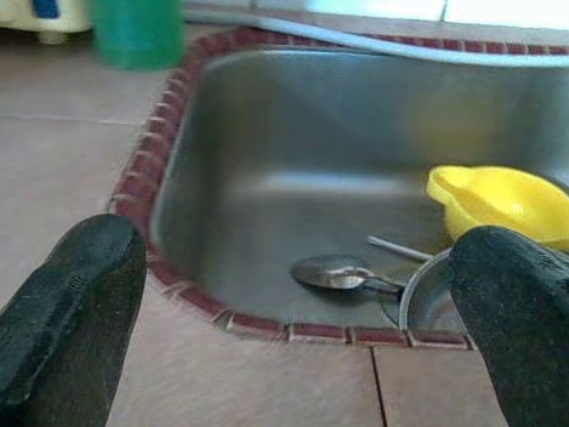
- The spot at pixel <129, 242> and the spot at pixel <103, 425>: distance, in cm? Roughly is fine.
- 3 centimeters
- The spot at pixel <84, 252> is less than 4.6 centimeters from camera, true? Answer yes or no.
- no
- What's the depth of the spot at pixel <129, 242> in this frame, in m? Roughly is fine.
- 0.09 meters
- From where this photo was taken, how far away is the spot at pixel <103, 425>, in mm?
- 80 millimeters
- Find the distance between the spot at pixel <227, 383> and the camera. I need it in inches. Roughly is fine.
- 6 inches
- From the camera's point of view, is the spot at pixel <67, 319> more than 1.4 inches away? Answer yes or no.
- yes
